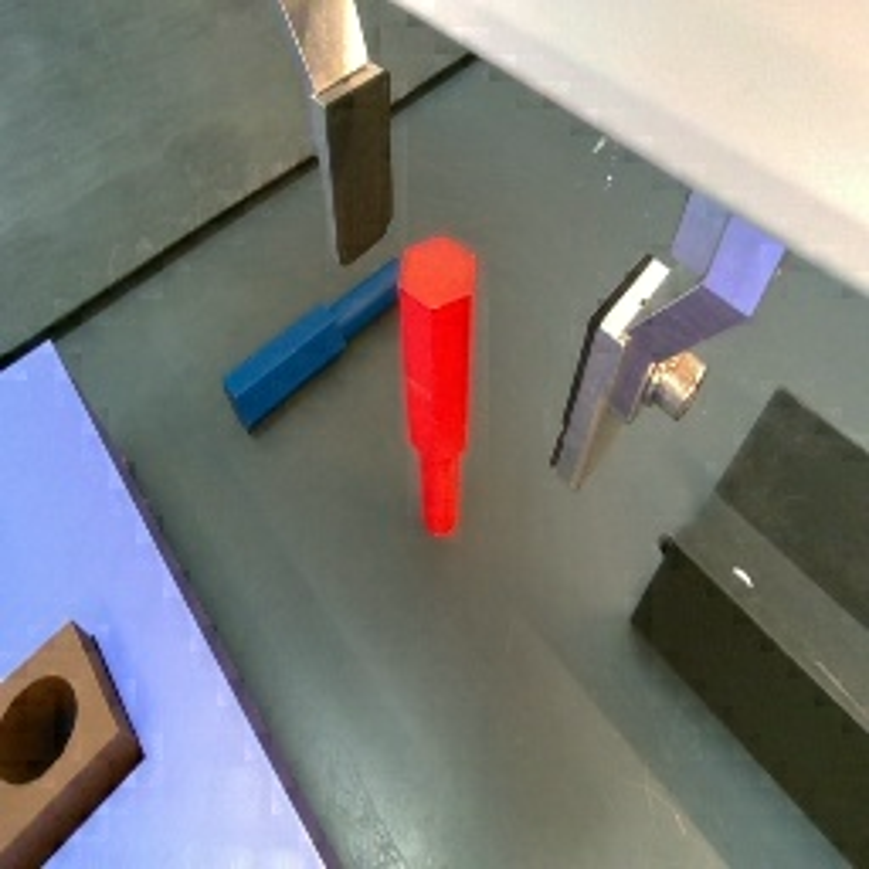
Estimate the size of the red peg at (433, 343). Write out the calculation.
Actual size ≈ 8.8 cm
Edge pixels: (424, 506), (440, 239)
Size in the image = √((440 - 424)² + (506 - 239)²) = 267 px
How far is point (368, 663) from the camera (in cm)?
19.9
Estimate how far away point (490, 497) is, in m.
0.230
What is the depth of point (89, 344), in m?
0.276
